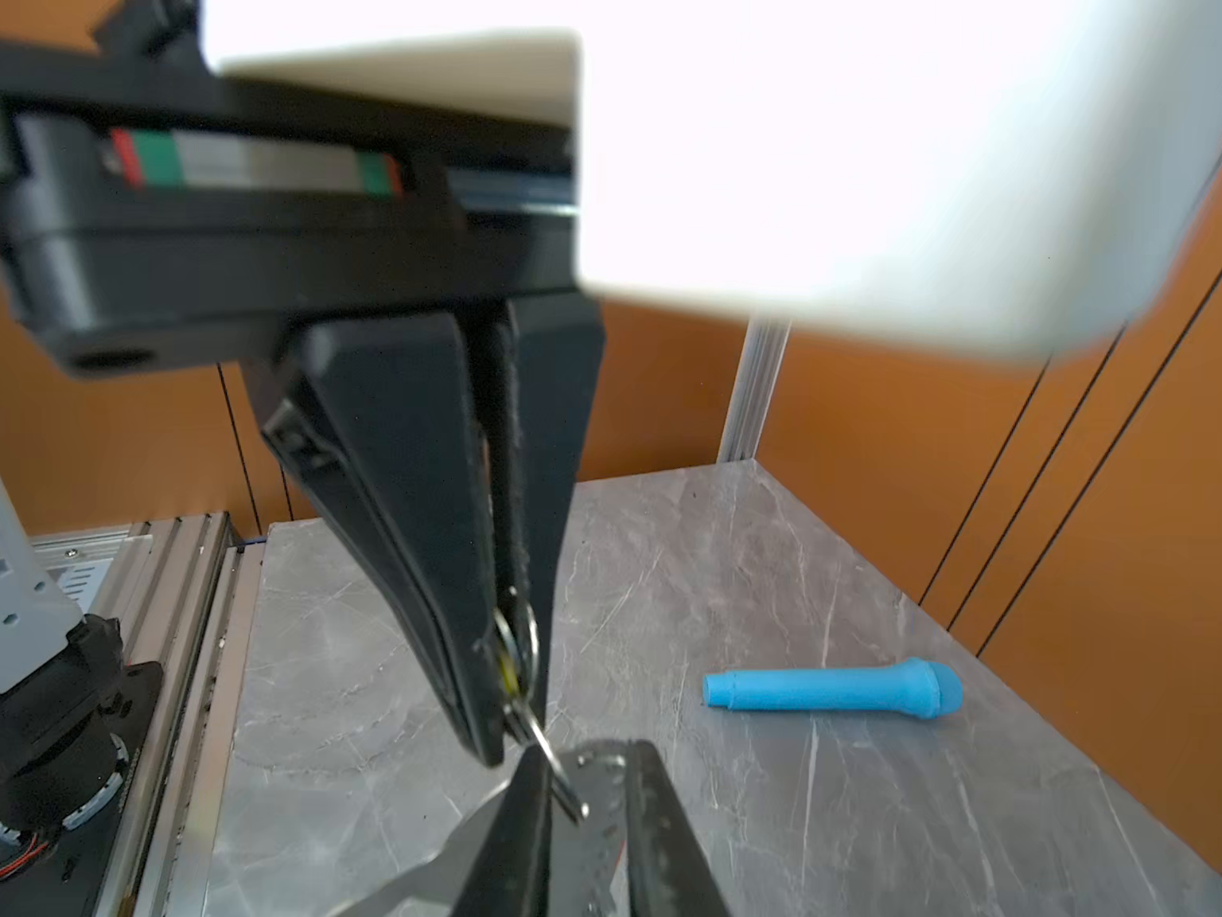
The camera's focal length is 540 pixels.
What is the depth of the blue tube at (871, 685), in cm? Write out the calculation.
Real size ≈ 23.1 cm
Edges: (704, 678), (962, 690)
Size in the image = sqrt((962 - 704)^2 + (690 - 678)^2) = 258 px
Distance from the camera = focal length * real size / size in the image = 540 * 23.1 / 258 = 48.3 cm
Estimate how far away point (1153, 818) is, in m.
0.445
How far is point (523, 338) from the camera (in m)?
0.083
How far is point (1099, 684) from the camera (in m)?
0.473
